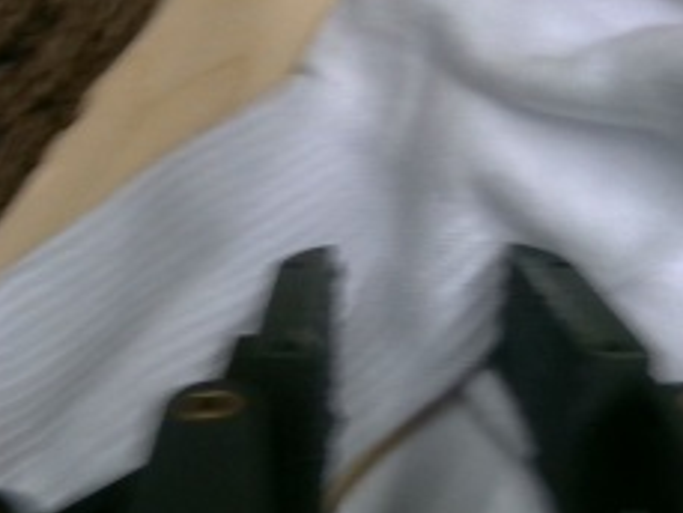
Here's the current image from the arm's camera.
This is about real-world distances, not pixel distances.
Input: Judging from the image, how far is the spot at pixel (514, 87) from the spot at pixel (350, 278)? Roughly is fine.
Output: I get 4 centimeters.
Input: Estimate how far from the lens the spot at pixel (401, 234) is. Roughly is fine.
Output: 10 centimeters, roughly.
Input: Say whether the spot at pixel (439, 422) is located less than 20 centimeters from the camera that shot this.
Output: yes
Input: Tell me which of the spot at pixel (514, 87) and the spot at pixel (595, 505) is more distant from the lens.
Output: The spot at pixel (514, 87) sits farther back.
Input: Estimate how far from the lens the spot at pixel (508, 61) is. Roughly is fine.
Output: Somewhere near 10 centimeters.
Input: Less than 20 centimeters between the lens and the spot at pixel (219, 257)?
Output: yes
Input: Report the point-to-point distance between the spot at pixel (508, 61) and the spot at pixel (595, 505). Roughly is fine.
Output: Close to 7 centimeters.
